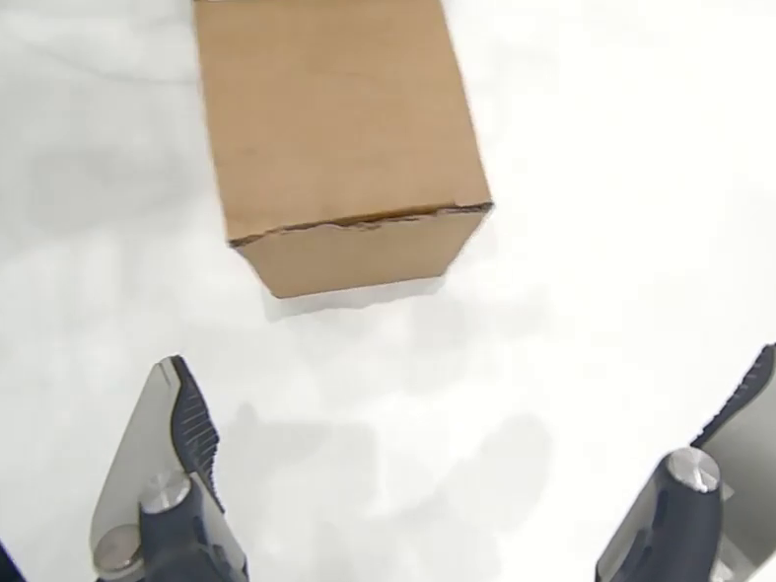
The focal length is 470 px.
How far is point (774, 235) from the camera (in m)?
0.264
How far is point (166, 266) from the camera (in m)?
0.213
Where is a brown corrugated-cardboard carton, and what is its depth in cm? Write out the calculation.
Position in the image: (343, 146)
Opposite edges: (212, 153), (469, 116)
Span in the image = √((469 - 212)² + (153 - 116)²) = 260 px
True span ≈ 7.8 cm
Depth = focal length · true span / span in the image = 470 · 7.8 / 260 = 14.1 cm
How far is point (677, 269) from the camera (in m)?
0.251
